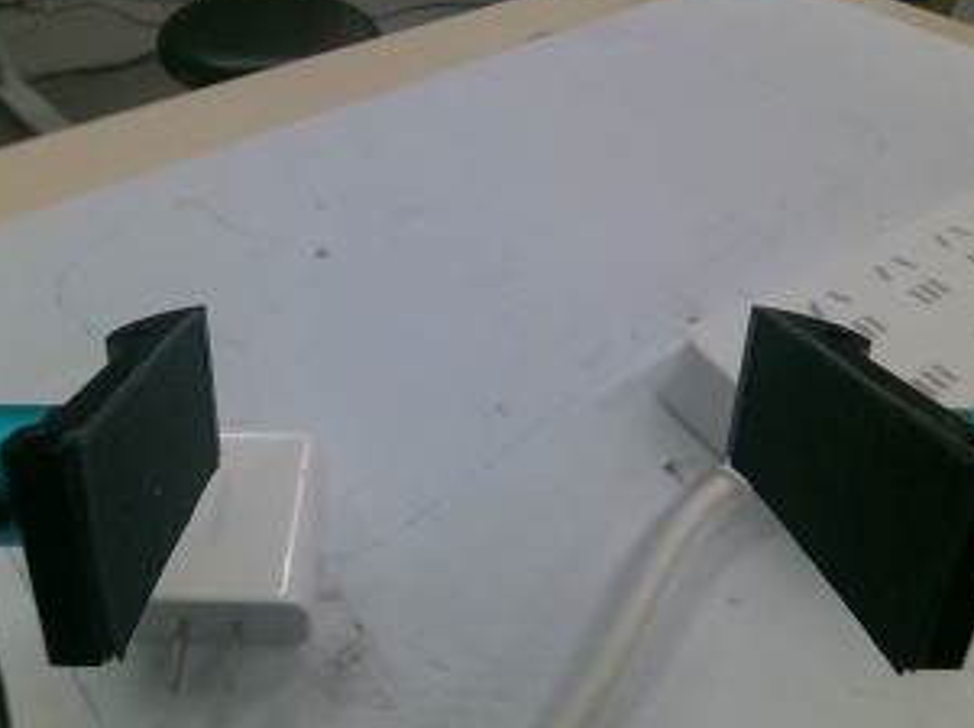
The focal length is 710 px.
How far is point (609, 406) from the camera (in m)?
0.243
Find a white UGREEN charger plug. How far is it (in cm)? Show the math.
Position in the image: (237, 584)
Edges: (217, 643), (309, 440)
Size in pixels = √((309 - 217)² + (643 - 440)²) = 223 px
True size ≈ 5.5 cm
Depth = focal length × true size / size in pixels = 710 × 5.5 / 223 = 17.5 cm
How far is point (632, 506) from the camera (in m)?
0.216
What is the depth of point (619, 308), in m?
0.278
